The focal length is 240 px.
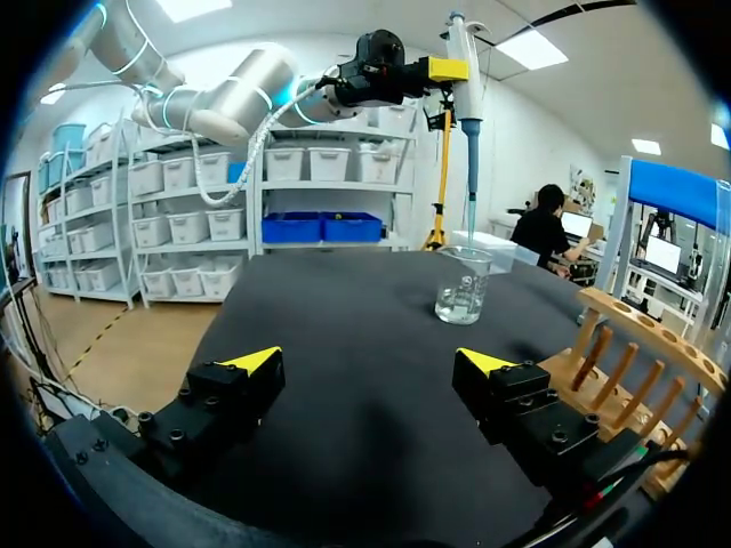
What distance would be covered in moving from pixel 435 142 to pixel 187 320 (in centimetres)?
271.3

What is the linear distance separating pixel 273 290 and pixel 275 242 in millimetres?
1338

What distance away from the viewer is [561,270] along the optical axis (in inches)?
54.42

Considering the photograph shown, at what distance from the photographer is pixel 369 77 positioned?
222 millimetres

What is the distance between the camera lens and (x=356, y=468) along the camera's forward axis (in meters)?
0.102

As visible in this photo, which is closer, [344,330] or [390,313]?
[344,330]

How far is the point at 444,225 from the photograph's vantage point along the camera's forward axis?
2.429m

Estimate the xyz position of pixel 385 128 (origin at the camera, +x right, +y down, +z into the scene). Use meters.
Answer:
(0.112, -1.020, 1.565)

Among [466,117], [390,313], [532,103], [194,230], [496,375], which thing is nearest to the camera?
[496,375]

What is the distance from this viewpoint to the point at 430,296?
34.3cm

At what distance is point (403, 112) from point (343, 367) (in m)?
1.851

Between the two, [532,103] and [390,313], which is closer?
[390,313]

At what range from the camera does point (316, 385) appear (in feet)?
0.554

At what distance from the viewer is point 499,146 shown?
2.346 meters

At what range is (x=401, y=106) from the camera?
150.6 cm

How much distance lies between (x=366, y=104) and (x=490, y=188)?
269.6 centimetres

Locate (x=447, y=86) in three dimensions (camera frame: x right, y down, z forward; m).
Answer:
(0.086, -0.204, 0.205)
